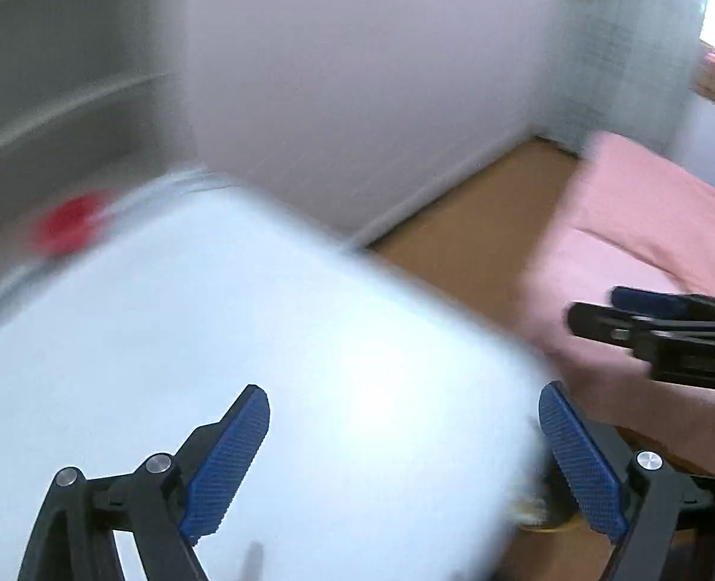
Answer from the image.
which one is more distant pixel (496, 148) or pixel (360, 206) Pixel (496, 148)
Is the distance from the camera to pixel (586, 35) smaller than the distance from the camera to pixel (461, 292)? Nope
Compute the depth of pixel (655, 95) in camera coordinates. A rough figure will do. 1.60 metres
Pixel (353, 261) — depth? A rough figure will do. 0.31 metres
Give me the range from the camera to pixel (562, 334). A rough figure will do. 0.58 metres
how far apart pixel (562, 334) and pixel (353, 261)
A rough figure will do. 0.47 metres
What's the length of the vector from pixel (496, 148) to pixel (461, 292)? A rough figure will do. 1.12 metres
